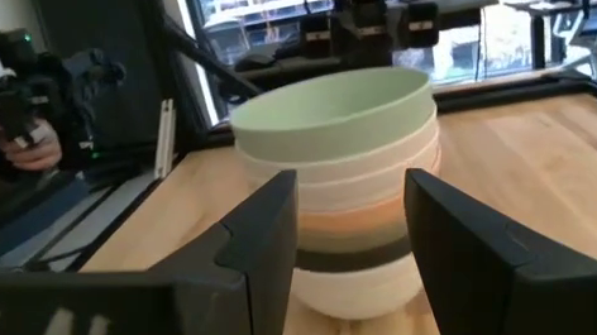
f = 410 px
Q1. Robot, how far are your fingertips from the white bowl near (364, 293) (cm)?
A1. About 20.5 centimeters from the white bowl near (364, 293).

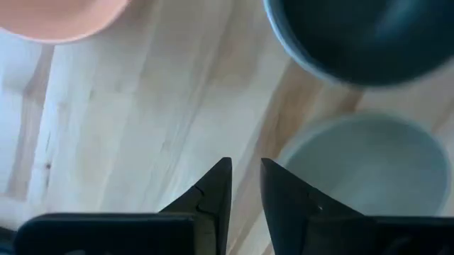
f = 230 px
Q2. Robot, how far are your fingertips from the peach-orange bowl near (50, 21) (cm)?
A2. About 19.5 centimeters from the peach-orange bowl.

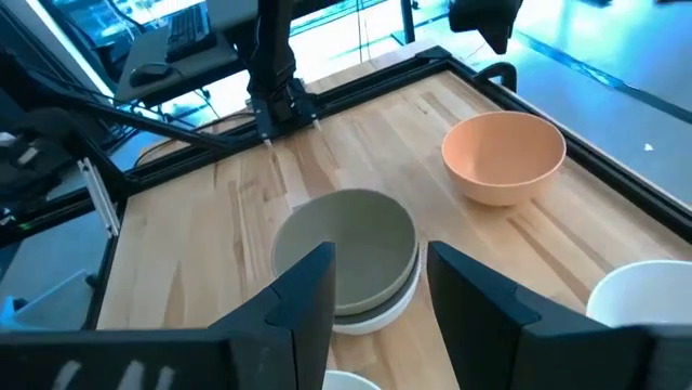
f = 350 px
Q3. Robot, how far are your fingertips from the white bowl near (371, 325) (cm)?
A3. About 24.9 centimeters from the white bowl near (371, 325).

